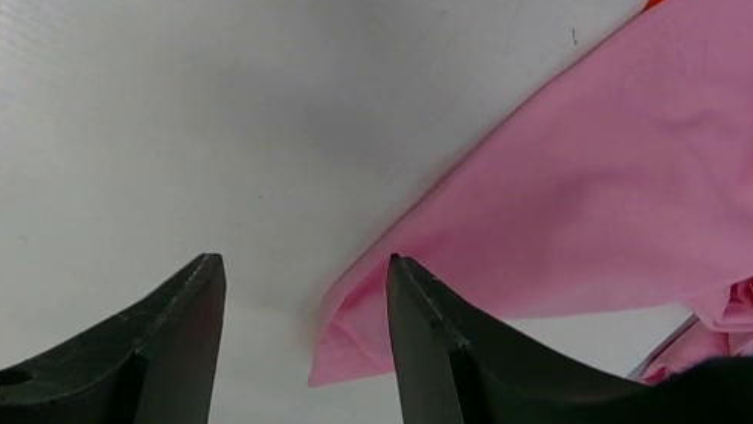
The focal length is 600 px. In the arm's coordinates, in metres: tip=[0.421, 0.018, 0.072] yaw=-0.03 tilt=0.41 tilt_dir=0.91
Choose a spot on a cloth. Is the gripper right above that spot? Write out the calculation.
Cloth: pixel (634, 186)
Where the gripper would land: (256, 148)
Offset right in the picture ≈ 0.138 m
Offset up in the picture ≈ -0.022 m
Picture right, in the arm's axes = (cos(yaw), sin(yaw)) = (cos(-0.03), sin(-0.03)) = (1.000, -0.030)
Picture up, in the arm's axes = (-sin(yaw), cos(yaw)) = (0.030, 1.000)
Move = offset right × picture right + offset up × picture up = 0.138 × (1.000, -0.030) + (-0.022) × (0.030, 1.000) = (0.137, -0.026) m
New position = tip + move = (0.421, 0.018) + (0.137, -0.026) = (0.558, -0.008) m
Distance to move = √(0.137² + (-0.026)²) = 0.139 m
Lined up (within 0.02 m)? 0.139 ≥ 0.02, so no
